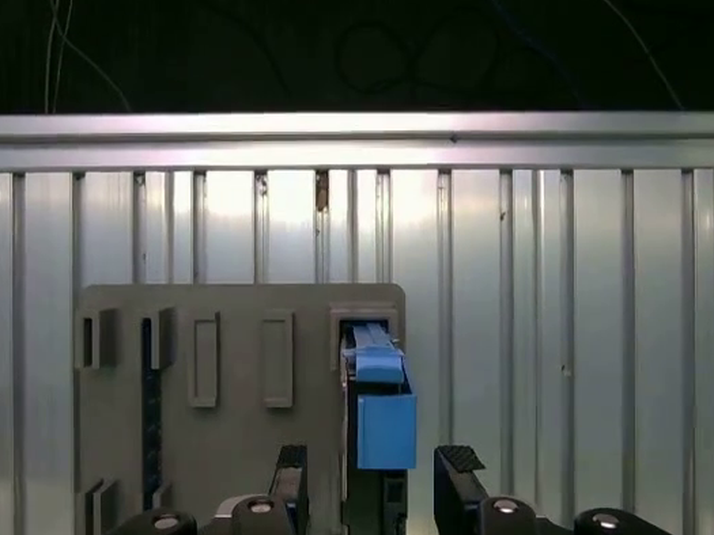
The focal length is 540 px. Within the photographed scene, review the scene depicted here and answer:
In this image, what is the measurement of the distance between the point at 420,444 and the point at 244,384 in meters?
0.120

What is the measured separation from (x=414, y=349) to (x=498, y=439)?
80 mm

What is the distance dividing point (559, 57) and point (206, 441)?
1.145 meters

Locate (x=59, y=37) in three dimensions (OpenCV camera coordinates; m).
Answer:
(-0.660, -0.512, 1.156)

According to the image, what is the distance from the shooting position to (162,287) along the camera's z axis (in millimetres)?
337

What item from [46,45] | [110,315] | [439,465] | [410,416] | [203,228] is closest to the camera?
[439,465]

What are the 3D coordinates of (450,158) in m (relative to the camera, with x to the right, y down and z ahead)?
(0.061, -0.071, 0.352)

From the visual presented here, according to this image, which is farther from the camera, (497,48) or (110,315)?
(497,48)

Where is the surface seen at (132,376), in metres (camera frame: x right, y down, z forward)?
(-0.142, 0.069, 0.337)

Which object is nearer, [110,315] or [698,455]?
[110,315]

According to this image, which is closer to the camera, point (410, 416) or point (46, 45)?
point (410, 416)

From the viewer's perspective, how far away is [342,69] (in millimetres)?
1163

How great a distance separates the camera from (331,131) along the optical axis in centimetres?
34.8

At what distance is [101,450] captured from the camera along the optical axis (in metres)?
0.337

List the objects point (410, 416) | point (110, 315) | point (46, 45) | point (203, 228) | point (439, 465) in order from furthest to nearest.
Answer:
point (46, 45) > point (203, 228) > point (110, 315) > point (410, 416) > point (439, 465)

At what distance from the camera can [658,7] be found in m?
1.186

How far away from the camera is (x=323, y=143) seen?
13.78 inches

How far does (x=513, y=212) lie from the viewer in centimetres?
35.4

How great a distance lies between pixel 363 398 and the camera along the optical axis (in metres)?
0.190

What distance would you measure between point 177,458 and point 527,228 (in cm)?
26.8

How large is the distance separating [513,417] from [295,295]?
0.532ft

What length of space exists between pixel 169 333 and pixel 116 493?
0.109 m

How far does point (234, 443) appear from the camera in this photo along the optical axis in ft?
1.110
